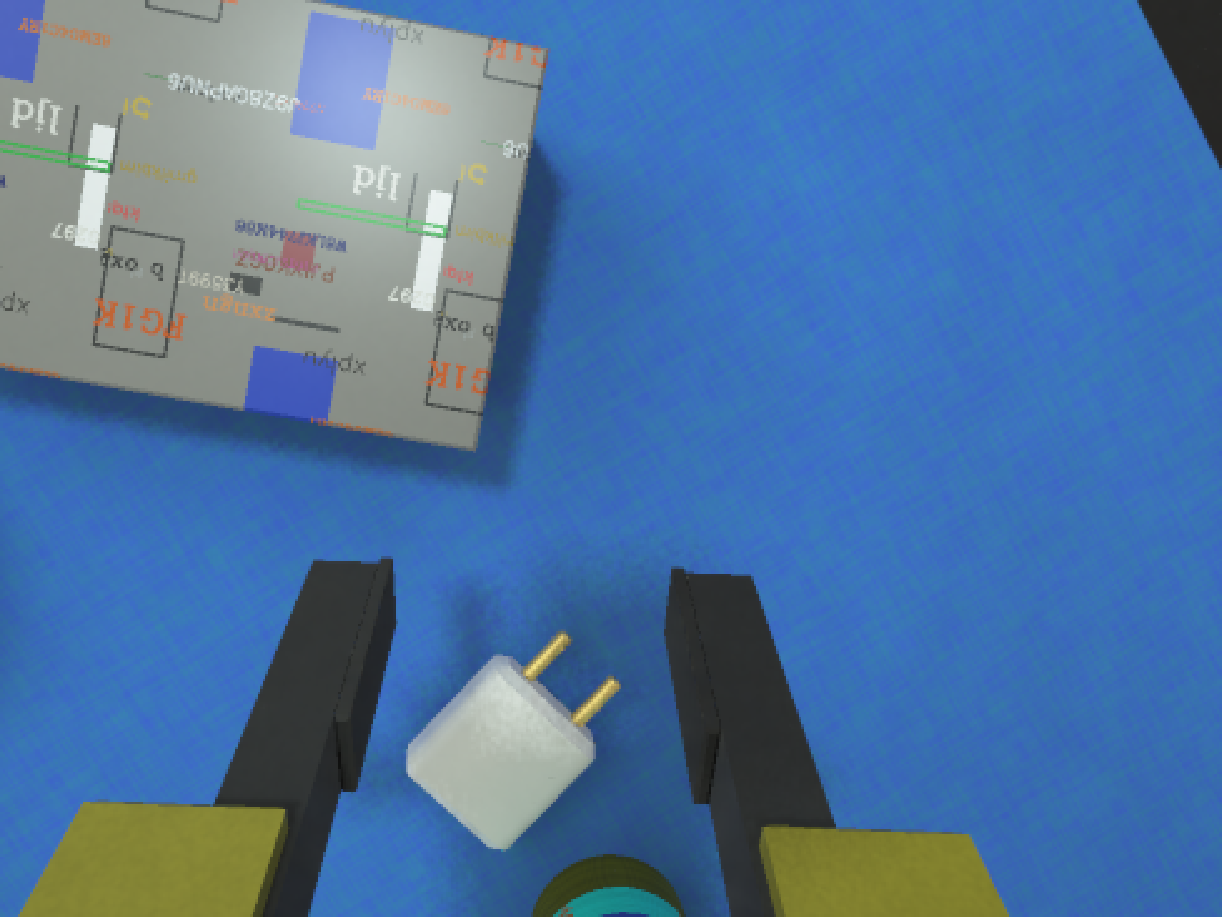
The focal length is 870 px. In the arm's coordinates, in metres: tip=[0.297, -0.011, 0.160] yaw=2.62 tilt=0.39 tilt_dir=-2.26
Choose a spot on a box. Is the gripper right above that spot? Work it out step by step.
Box: at (121, 174)
Where the gripper would land: (505, 464)
Gap right in the picture: about -0.078 m
Gap up in the picture: about 0.065 m
Picture right, in the arm's axes = (cos(yaw), sin(yaw)) = (cos(2.62), sin(2.62)) = (-0.867, 0.498)
Picture up, in the arm's axes = (-sin(yaw), cos(yaw)) = (-0.498, -0.867)
Move = gap right * picture right + gap up * picture up = -0.078 * (-0.867, 0.498) + 0.065 * (-0.498, -0.867) = (0.035, -0.095) m
New position = tip + move = (0.297, -0.011) + (0.035, -0.095) = (0.332, -0.106) m
Length of the move = sqrt(0.035^2 + (-0.095)^2) = 0.101 m
Lined up (within 0.02 m)? 0.101 >= 0.02, so no
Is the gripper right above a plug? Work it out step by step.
Plug: at (504, 747)
Where the gripper would land: (505, 464)
Gap right in the picture: about 0.001 m
Gap up in the picture: about -0.074 m
Picture right, in the arm's axes = (cos(yaw), sin(yaw)) = (cos(2.62), sin(2.62)) = (-0.867, 0.498)
Picture up, in the arm's axes = (-sin(yaw), cos(yaw)) = (-0.498, -0.867)
Move = gap right * picture right + gap up * picture up = 0.001 * (-0.867, 0.498) + (-0.074) * (-0.498, -0.867) = (0.036, 0.065) m
New position = tip + move = (0.297, -0.011) + (0.036, 0.065) = (0.333, 0.054) m
Length of the move = sqrt(0.036^2 + 0.065^2) = 0.074 m
Lined up (within 0.02 m)? 0.074 >= 0.02, so no
